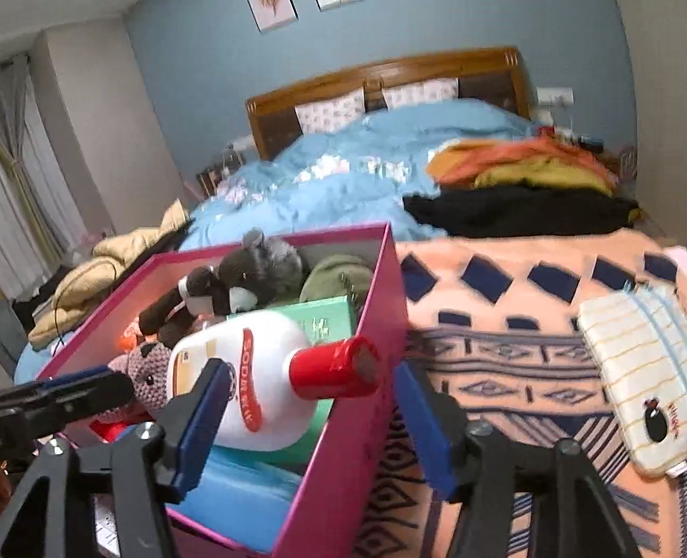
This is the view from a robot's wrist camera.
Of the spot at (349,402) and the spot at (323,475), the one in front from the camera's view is the spot at (323,475).
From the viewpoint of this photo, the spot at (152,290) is thirty-five centimetres away.
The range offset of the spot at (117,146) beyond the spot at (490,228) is one hundred thirty centimetres.
